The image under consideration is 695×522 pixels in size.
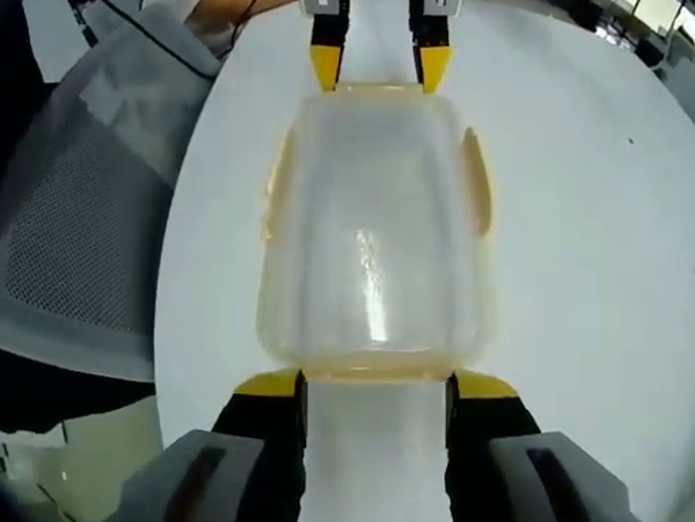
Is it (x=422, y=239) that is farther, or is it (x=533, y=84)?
(x=533, y=84)

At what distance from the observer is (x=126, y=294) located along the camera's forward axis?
0.205 m

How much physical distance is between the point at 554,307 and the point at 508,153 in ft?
0.497

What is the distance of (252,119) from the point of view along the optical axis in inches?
10.82

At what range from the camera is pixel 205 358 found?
0.626 feet

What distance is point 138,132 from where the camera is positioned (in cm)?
24.6

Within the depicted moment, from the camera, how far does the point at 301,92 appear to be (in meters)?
0.284

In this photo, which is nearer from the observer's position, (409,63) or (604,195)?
(604,195)

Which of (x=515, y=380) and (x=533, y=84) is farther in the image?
(x=533, y=84)

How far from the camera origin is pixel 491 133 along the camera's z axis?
0.799ft

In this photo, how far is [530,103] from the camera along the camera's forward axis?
26.1cm

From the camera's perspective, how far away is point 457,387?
0.091 metres

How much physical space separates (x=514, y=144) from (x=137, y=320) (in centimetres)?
39.7

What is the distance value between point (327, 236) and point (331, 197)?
31mm

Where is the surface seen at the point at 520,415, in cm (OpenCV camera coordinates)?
(5.0, 4.8, 6.5)

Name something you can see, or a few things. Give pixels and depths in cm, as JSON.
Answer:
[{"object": "container", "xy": [374, 235], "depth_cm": 18.8}]

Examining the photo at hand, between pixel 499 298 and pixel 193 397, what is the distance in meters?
0.243

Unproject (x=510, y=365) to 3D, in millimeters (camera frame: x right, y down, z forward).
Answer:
(112, 76, 170)
